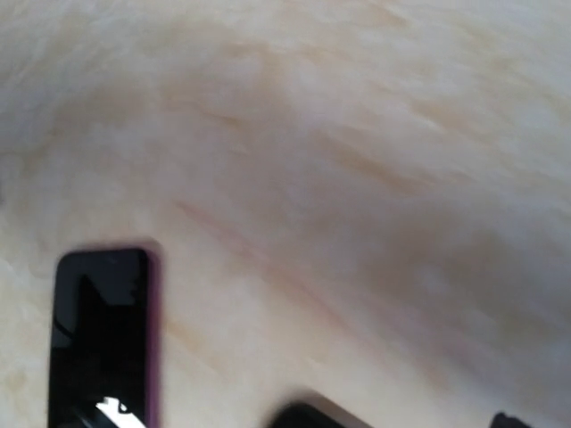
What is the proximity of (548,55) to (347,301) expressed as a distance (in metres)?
0.208

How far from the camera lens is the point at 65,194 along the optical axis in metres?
0.296

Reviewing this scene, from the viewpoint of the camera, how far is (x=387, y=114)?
27.1cm

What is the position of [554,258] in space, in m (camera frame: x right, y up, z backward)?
(0.148, -0.024, -0.223)

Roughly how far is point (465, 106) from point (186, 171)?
178 millimetres

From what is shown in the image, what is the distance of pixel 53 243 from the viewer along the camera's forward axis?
0.284 meters

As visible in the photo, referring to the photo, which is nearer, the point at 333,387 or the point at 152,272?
the point at 333,387

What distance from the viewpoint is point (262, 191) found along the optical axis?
26.9 cm

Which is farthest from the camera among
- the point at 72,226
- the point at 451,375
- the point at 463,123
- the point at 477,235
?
the point at 72,226

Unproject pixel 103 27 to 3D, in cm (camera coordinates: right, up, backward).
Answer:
(-14.8, 15.6, -34.8)

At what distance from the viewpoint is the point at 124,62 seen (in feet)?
1.075

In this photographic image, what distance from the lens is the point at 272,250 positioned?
255 millimetres

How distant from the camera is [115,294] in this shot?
0.261m

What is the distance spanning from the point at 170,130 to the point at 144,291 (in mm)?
108

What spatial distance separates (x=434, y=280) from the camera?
232 mm

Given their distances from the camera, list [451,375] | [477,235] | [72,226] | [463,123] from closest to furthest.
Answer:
[451,375] → [477,235] → [463,123] → [72,226]

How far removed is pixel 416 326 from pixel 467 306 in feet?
0.096

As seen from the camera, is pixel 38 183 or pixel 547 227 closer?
pixel 547 227

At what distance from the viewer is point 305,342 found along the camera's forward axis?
23.4 cm

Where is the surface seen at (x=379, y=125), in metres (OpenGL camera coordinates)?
(0.060, 0.054, -0.269)

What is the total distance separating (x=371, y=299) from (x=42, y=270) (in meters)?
0.210

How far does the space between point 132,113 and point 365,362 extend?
0.225 m

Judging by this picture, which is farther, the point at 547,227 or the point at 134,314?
the point at 134,314
